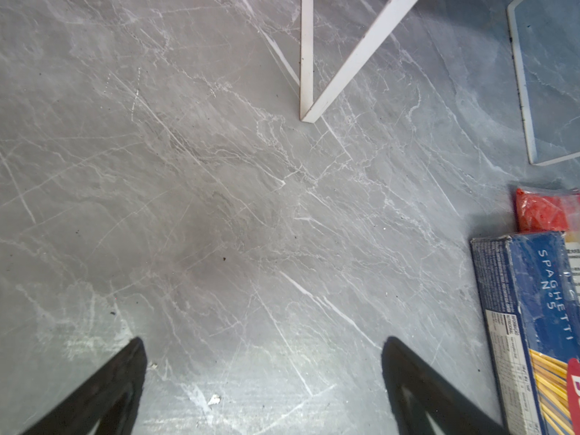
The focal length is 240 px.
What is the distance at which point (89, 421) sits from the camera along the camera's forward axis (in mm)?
59

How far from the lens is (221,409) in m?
0.163

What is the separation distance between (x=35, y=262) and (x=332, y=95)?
219 millimetres

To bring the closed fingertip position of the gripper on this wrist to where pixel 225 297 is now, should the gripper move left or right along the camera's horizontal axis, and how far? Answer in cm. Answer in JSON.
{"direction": "left", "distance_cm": 3.6}

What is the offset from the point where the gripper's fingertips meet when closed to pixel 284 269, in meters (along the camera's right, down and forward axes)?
(0.005, -0.011, 0.097)

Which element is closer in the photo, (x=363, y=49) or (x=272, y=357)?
(x=363, y=49)

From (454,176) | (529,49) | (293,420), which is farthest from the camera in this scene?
(529,49)

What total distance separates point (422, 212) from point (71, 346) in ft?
0.953

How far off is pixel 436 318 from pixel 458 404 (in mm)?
191

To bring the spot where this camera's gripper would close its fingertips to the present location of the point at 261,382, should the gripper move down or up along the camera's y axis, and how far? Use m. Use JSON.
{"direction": "down", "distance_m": 0.060}

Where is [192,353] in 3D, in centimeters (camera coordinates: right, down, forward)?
(-6.6, 8.6, 16.1)

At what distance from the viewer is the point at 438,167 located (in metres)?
0.262

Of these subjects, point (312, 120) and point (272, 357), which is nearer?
point (272, 357)

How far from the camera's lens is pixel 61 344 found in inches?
5.35

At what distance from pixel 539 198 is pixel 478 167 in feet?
0.201

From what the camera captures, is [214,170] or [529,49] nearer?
[214,170]

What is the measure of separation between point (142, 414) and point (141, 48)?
240mm

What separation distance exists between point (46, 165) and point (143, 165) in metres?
0.058

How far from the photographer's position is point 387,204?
0.234 metres

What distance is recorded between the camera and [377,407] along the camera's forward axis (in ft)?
0.666

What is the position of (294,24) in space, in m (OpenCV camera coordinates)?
(0.004, -0.168, 0.227)

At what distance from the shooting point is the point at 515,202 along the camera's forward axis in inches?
11.35

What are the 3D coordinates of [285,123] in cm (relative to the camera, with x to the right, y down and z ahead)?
(-0.5, -7.5, 20.9)

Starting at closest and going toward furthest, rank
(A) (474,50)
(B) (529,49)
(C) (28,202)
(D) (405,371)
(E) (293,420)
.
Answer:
(D) (405,371), (C) (28,202), (E) (293,420), (A) (474,50), (B) (529,49)

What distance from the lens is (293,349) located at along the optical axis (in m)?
0.185

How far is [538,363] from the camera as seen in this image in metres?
0.219

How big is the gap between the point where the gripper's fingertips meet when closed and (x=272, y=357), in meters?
0.097
